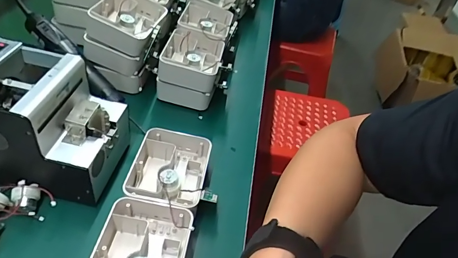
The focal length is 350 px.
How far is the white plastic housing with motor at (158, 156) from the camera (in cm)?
49.1
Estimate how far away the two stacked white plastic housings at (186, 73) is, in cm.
63.7
